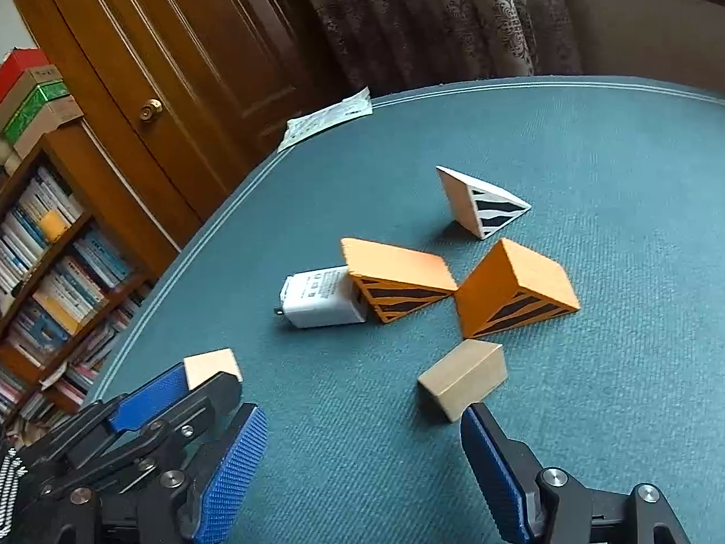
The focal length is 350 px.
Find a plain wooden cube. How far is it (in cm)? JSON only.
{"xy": [471, 371], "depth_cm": 12.5}
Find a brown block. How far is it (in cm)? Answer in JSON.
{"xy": [515, 287], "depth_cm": 12.9}
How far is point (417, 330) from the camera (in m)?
0.17
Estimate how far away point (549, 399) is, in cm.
12.2
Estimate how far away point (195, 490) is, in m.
0.07
